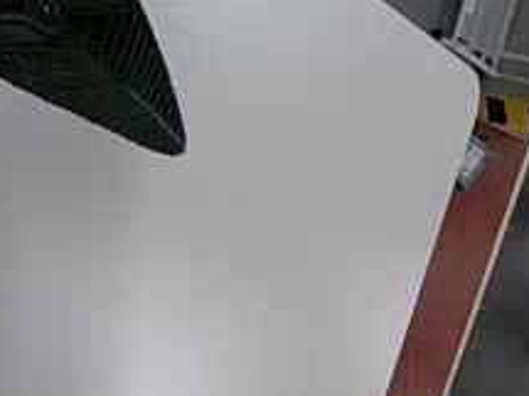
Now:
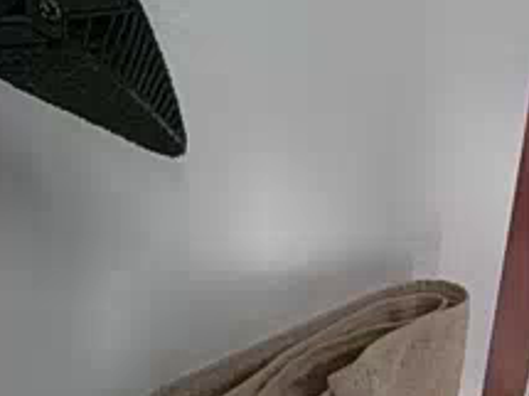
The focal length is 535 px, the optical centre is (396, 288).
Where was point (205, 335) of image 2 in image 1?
out of view
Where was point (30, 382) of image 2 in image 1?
out of view
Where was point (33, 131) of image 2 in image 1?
out of view
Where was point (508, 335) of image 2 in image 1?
out of view
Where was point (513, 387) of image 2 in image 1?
out of view
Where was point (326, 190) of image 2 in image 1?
out of view
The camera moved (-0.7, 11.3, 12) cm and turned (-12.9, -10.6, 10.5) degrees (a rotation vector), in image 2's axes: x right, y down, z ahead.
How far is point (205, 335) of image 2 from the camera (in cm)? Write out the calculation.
In image 1: out of view, so can't triangulate
Estimated depth ≈ 27.3 cm
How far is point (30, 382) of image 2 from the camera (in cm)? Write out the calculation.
In image 1: out of view, so can't triangulate
Estimated depth ≈ 21.1 cm
